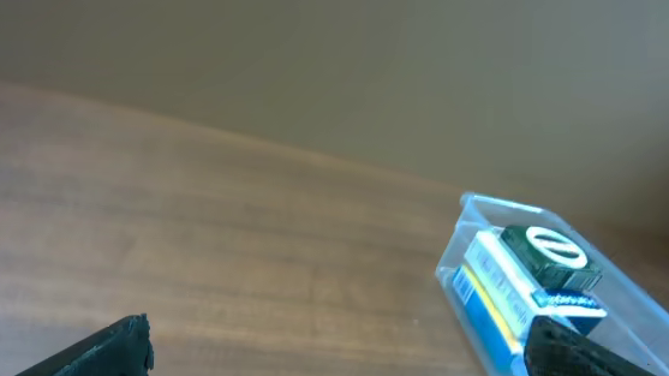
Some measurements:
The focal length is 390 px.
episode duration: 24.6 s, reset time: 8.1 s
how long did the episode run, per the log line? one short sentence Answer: The episode ran for 24.6 s.
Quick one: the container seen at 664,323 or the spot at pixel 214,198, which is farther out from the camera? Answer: The spot at pixel 214,198
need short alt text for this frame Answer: Gripper above a wooden surface with a bin of small packages
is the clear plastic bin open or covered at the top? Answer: open
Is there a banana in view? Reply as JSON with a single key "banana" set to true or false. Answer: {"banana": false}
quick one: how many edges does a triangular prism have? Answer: nine
